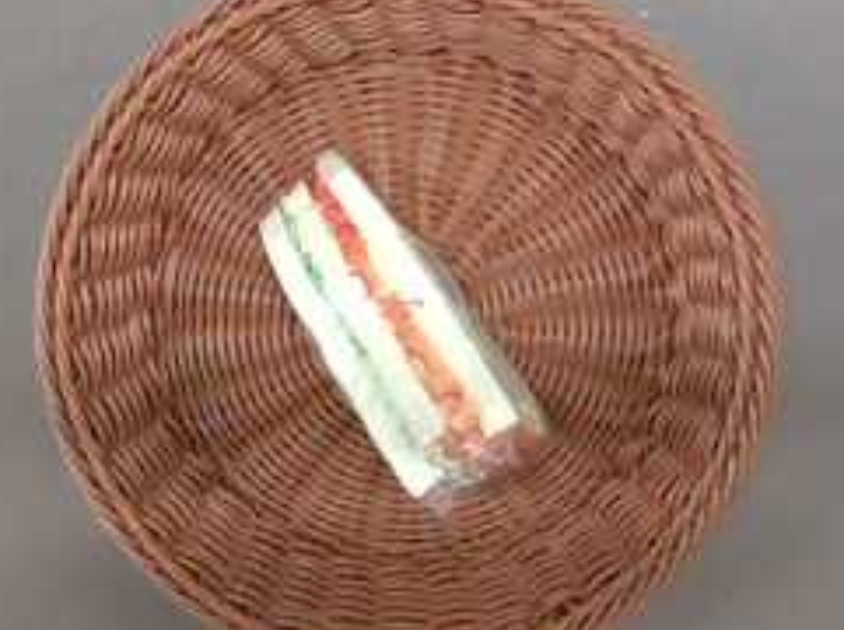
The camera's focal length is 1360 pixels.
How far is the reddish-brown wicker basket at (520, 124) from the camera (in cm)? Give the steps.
Physical size ≈ 28.8 cm
Opposite edges: (148, 54), (668, 573)
Size in the image = √((668 - 148)² + (573 - 54)²) = 735 px
Distance = focal length · physical size / size in the image = 1360 · 28.8 / 735 = 53.3 cm
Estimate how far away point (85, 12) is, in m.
0.57
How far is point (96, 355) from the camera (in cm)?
55.4
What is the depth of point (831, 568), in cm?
60.1
